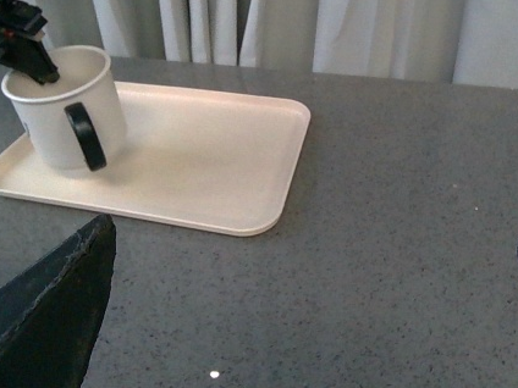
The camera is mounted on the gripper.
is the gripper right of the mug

Yes.

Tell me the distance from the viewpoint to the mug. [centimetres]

Roughly 41.6 cm.

